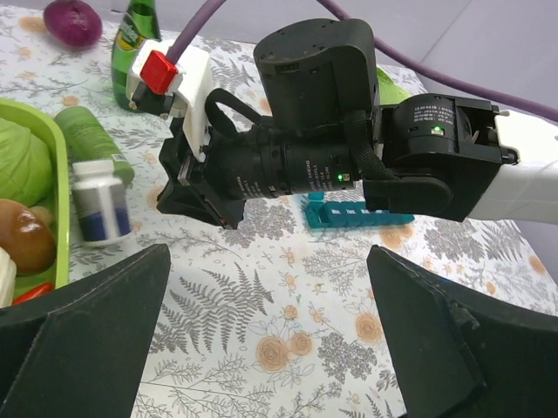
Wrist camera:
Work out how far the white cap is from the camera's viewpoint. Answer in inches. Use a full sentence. The estimated depth of the white cap from the camera is 14 inches.
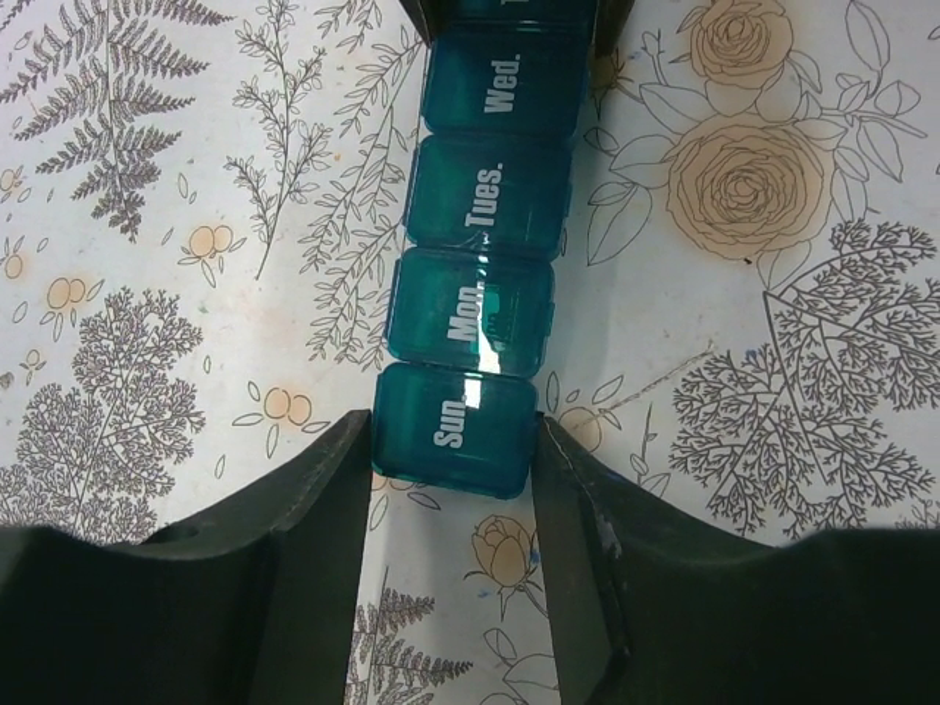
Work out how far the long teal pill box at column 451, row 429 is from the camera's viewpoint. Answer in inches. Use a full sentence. The estimated depth of the long teal pill box at column 451, row 429 from the camera is 5 inches.
